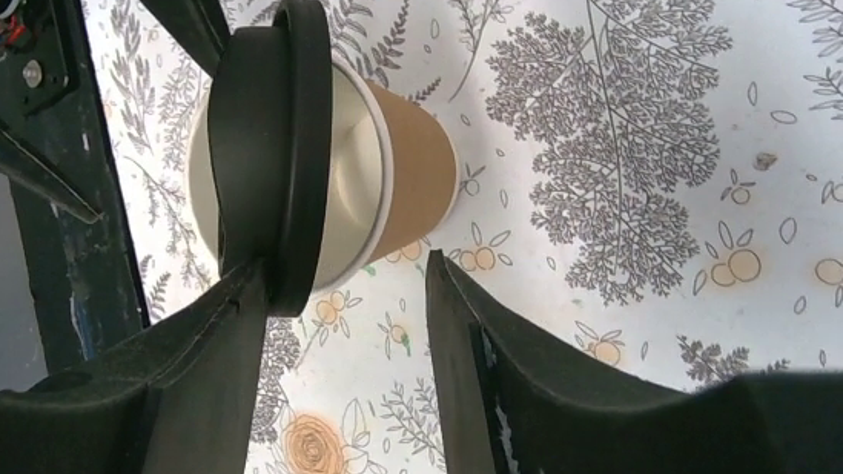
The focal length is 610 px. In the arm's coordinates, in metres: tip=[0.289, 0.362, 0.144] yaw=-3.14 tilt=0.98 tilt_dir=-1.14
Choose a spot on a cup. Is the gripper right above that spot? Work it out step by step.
Cup: at (393, 177)
Spot straight below the gripper: (346, 269)
Gap right in the picture ≈ -0.006 m (measured in the arm's xy plane; from this camera angle, the point appears right of the landing spot)
Gap up in the picture ≈ 0.024 m
Picture right, in the arm's axes = (cos(yaw), sin(yaw)) = (cos(-3.14), sin(-3.14)) = (-1.000, -0.002)
Picture up, in the arm's axes = (-sin(yaw), cos(yaw)) = (0.002, -1.000)
Move = gap right * picture right + gap up * picture up = -0.006 * (-1.000, -0.002) + 0.024 * (0.002, -1.000) = (0.006, -0.024) m
Goal = tip + move = (0.289, 0.362) + (0.006, -0.024) = (0.295, 0.338) m
Distance to move = sqrt(0.006^2 + (-0.024)^2) = 0.025 m
Lined up (within 0.02 m)? 0.025 >= 0.02, so no
